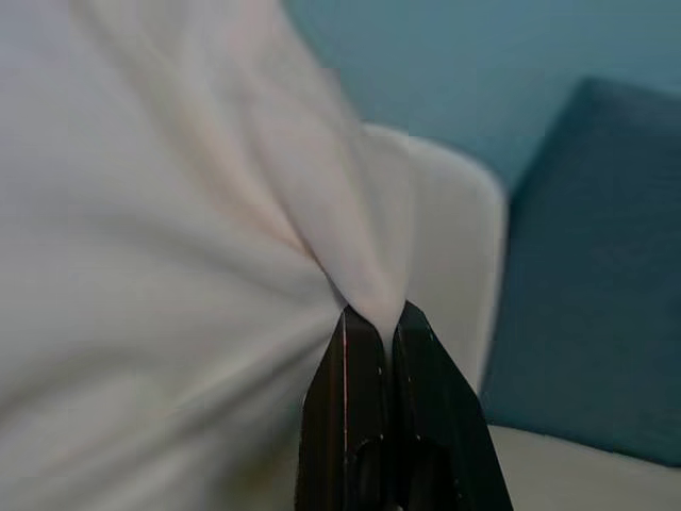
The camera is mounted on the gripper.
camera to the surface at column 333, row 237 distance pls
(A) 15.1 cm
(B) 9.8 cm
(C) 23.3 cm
B
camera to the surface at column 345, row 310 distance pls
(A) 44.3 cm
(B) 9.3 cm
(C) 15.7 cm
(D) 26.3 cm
B
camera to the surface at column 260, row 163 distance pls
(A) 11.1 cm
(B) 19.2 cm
A
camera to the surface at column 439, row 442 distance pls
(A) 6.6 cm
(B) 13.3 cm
A
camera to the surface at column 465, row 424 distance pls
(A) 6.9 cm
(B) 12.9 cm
A
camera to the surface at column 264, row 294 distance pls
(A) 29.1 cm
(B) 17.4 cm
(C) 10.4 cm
C
